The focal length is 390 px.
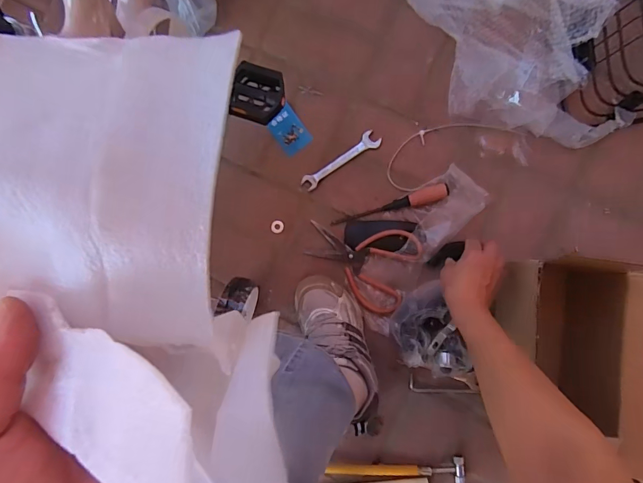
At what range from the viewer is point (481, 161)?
2.195ft

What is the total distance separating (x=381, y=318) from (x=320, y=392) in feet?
0.866

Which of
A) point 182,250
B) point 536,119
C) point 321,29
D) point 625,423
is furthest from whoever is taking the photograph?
point 321,29

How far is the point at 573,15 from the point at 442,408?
630mm

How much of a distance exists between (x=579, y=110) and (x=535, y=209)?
17.6 centimetres

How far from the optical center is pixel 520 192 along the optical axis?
2.178ft

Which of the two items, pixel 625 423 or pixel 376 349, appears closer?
pixel 625 423

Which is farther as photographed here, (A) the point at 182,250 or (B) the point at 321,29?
(B) the point at 321,29

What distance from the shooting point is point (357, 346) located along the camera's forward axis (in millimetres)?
592

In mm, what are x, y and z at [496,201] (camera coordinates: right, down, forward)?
(299, -67, 666)

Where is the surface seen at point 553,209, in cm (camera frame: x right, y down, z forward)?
(39.3, -5.4, 66.0)

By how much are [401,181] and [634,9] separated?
15.15 inches

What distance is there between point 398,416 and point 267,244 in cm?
37.2

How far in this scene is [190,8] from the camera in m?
0.651

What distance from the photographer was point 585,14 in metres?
0.546

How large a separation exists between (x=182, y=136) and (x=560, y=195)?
2.265 feet

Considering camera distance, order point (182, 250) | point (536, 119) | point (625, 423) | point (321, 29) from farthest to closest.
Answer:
point (321, 29) → point (536, 119) → point (625, 423) → point (182, 250)

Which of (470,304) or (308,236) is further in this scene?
(308,236)

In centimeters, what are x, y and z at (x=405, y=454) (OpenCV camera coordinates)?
(14.2, 35.9, 65.4)

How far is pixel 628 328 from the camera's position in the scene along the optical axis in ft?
1.605

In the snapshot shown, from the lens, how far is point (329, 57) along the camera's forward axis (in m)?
0.694

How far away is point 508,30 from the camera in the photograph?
0.636 m

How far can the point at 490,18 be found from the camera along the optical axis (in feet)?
2.113
